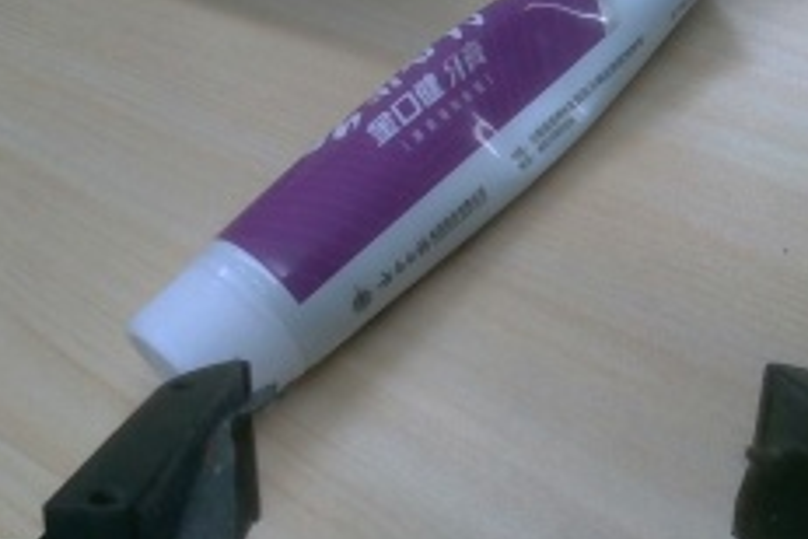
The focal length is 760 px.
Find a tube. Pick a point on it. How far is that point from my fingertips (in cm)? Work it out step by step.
Where the fingertips would meet: pixel (491, 415), depth ≈ 11.2 cm
Tube: pixel (466, 124), depth ≈ 15.4 cm
Ahead = object depth - fingertip depth = 15.4 - 11.2 = 4.2 cm
Right of the fingertips ≈ -0.2 cm
Down from the fingertips ≈ -5.6 cm
Straight-line distance = sqrt(ahead^2 + right^2 + down^2) = sqrt(4.2^2 + (-0.2)^2 + (-5.6)^2) = 7.0 cm
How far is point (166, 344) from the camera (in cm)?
12.8
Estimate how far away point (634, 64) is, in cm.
17.7
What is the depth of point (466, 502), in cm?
13.6
